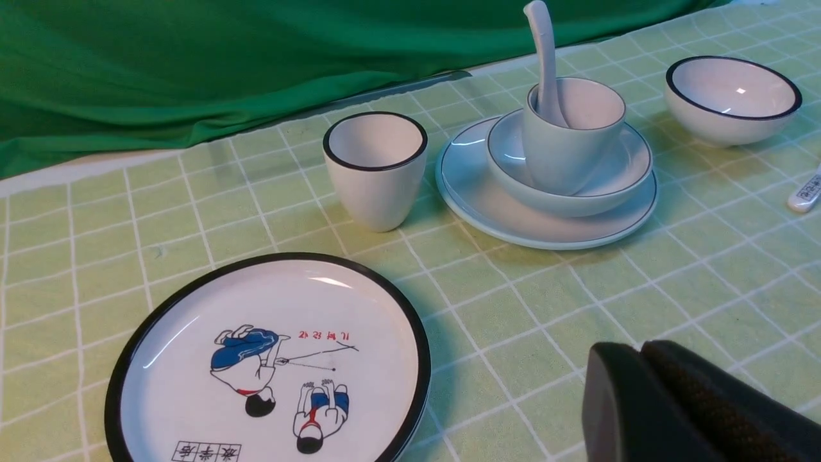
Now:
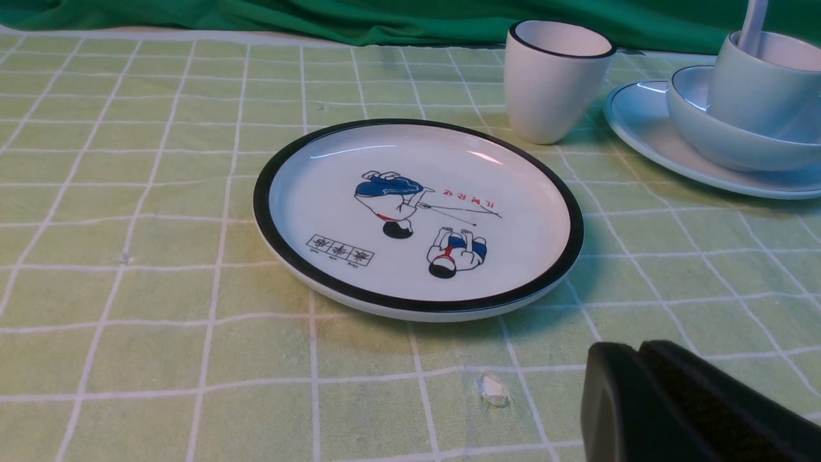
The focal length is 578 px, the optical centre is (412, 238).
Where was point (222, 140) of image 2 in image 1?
[63, 335]
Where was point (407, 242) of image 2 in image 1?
[271, 418]
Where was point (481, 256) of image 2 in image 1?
[344, 410]
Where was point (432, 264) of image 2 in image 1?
[299, 438]
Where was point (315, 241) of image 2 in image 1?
[180, 451]
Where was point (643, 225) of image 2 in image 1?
[488, 309]
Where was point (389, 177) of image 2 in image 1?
[242, 333]
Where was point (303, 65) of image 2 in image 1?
[131, 195]
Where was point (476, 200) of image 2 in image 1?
[331, 335]
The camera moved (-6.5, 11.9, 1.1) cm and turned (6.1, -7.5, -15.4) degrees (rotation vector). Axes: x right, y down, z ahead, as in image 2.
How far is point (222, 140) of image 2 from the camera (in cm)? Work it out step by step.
Match in image 1: (63, 335)
Lens distortion: small
With the camera's turn undone = (63, 335) rotated by (-6.1, 7.5, 15.4) degrees = (134, 308)
Parallax in y = 308 - 140 = 168 px
Pixels from centre = 308 - 238 = 70 px
Depth = (focal length · move down - pixels from centre · move ahead) / parallax = (578 · 11.9 - 70 · 1.1) / 168 = (6878.2 - 77) / 168 = 6801.2 / 168 = 40.5 cm
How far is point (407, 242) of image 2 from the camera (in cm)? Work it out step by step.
Match in image 1: (271, 418)
Lens distortion: small
With the camera's turn undone = (271, 418) rotated by (-6.1, 7.5, 15.4) degrees = (294, 446)
Parallax in y = 446 - 242 = 204 px
Pixels from centre = 446 - 238 = 208 px
Depth = (focal length · move down - pixels from centre · move ahead) / parallax = (578 · 11.9 - 208 · 1.1) / 204 = (6878.2 - 228.8) / 204 = 6649.4 / 204 = 32.6 cm
